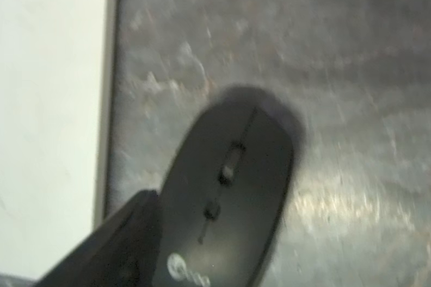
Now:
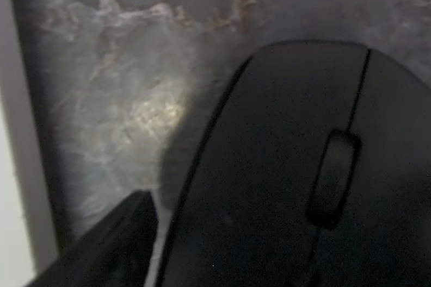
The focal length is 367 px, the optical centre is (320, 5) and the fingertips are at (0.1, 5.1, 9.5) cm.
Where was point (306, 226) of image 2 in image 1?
[217, 184]
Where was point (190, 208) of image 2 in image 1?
[170, 176]
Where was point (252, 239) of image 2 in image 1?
[194, 188]
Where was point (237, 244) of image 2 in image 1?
[187, 194]
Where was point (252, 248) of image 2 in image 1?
[193, 197]
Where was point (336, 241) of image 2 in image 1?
[229, 192]
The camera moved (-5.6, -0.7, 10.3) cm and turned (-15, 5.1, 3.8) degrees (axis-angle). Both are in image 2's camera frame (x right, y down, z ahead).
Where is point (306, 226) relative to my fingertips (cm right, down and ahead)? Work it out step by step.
Match in image 1: (217, 184)
Lens distortion: small
Without the rotation = (217, 184) rotated by (15, -5.1, -3.8) degrees = (200, 86)
Parallax in y = 86 − 226 = -140 px
Pixels from centre = 86 − 5 = 81 px
Depth = (focal length × move down − pixels from centre × move ahead) ÷ parallax = (367 × (-0.7) − 81 × 10.3) ÷ (-140) = (-256.9 − 834.3) ÷ (-140) = -1091.2 ÷ (-140) = 7.8 cm
Right of the camera ≈ -0.3 cm
Down from the camera ≈ 4.4 cm
From the fingertips = (right, down, depth) − fingertips = (-0.3, 4.4, 7.8) − (0.1, 5.1, 9.5) = (-0.4, -0.7, -1.7) cm
Between the fingers? maybe
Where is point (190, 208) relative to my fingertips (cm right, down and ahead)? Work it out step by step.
Match in image 1: (170, 176)
Lens distortion: small
Without the rotation = (170, 176) rotated by (15, -5.1, -3.8) degrees = (153, 84)
Parallax in y = 84 − 208 = -124 px
Pixels from centre = 84 − 5 = 79 px
Depth = (focal length × move down − pixels from centre × move ahead) ÷ parallax = (367 × (-0.7) − 79 × 10.3) ÷ (-124) = (-256.9 − 813.7) ÷ (-124) = -1070.6 ÷ (-124) = 8.6 cm
Right of the camera ≈ -3.1 cm
Down from the camera ≈ 4.5 cm
From the fingertips = (right, down, depth) − fingertips = (-3.1, 4.5, 8.6) − (0.1, 5.1, 9.5) = (-3.2, -0.6, -0.9) cm
Between the fingers? maybe
